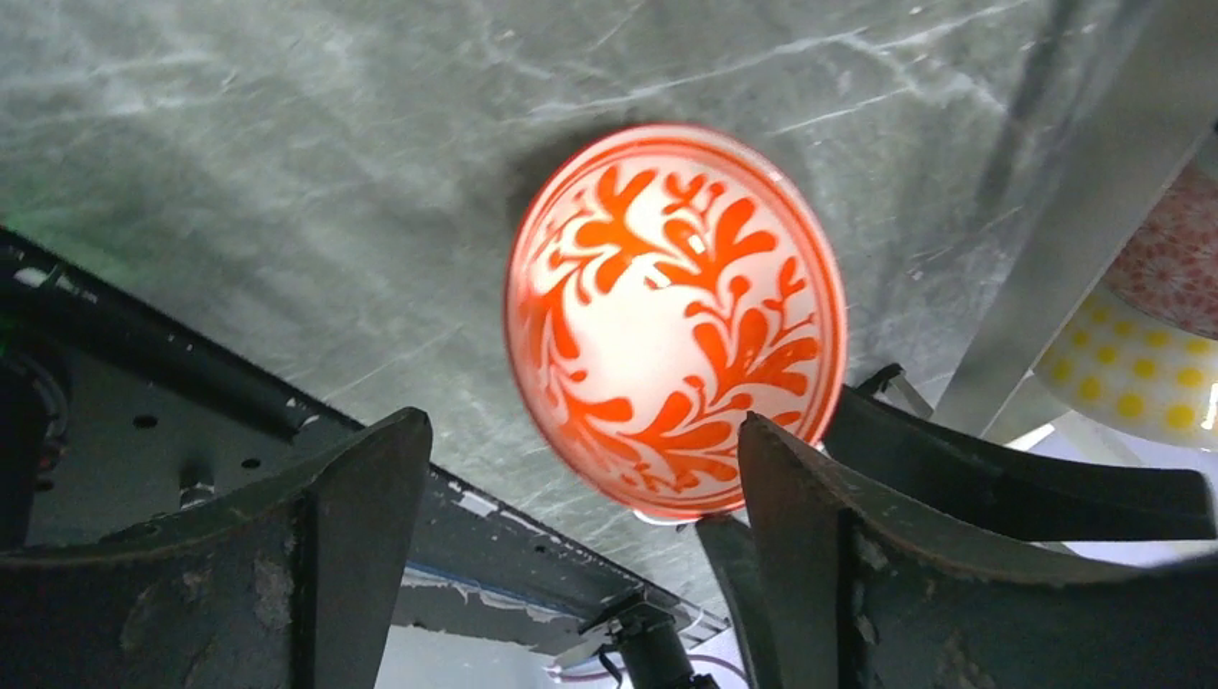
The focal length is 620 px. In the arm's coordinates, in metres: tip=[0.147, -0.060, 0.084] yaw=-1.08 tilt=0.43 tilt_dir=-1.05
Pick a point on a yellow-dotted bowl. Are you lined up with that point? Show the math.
Yellow-dotted bowl: pixel (1135, 373)
Where the gripper would land: (531, 318)
Error right in the image: about 0.244 m
Error up in the image: about -0.083 m
Image right, in the arm's axes = (cos(yaw), sin(yaw)) = (cos(-1.08), sin(-1.08)) = (0.471, -0.882)
Image up, in the arm's axes = (-sin(yaw), cos(yaw)) = (0.882, 0.471)
Move = error right * image right + error up * image up = 0.244 * (0.471, -0.882) + (-0.083) * (0.882, 0.471) = (0.042, -0.254) m
New position = tip + move = (0.147, -0.060) + (0.042, -0.254) = (0.189, -0.314) m
Distance to move = sqrt(0.042^2 + (-0.254)^2) = 0.257 m
Lined up (within 0.02 m)? 0.257 >= 0.02, so no
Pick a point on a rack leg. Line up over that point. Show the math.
Rack leg: pixel (1092, 216)
Where the gripper would land: (531, 318)
Error right in the image: about 0.199 m
Error up in the image: about -0.010 m (as if seen from straight overhead; perspective puts the point's pixel above the landing spot)
Image right, in the arm's axes = (cos(yaw), sin(yaw)) = (cos(-1.08), sin(-1.08)) = (0.471, -0.882)
Image up, in the arm's axes = (-sin(yaw), cos(yaw)) = (0.882, 0.471)
Move = error right * image right + error up * image up = 0.199 * (0.471, -0.882) + (-0.010) * (0.882, 0.471) = (0.085, -0.180) m
New position = tip + move = (0.147, -0.060) + (0.085, -0.180) = (0.232, -0.240) m
Distance to move = sqrt(0.085^2 + (-0.180)^2) = 0.199 m
Lined up to begin with (within 0.02 m)? 0.199 >= 0.02, so no
